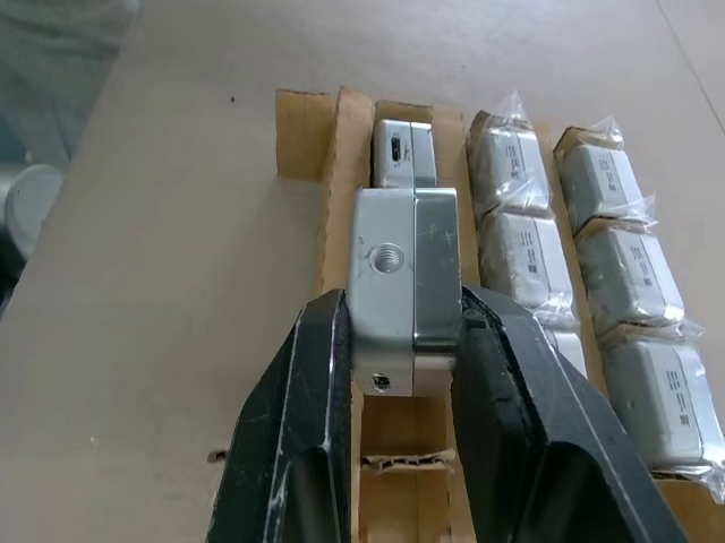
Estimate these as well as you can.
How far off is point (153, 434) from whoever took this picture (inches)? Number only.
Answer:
6.4
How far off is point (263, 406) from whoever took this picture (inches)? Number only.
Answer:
2.5
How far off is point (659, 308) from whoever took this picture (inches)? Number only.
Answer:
6.2
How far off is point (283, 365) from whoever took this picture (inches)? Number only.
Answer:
2.8
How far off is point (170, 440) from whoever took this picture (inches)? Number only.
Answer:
6.4
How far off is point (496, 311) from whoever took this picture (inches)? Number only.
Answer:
3.1
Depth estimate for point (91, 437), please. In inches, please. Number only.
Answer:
6.3
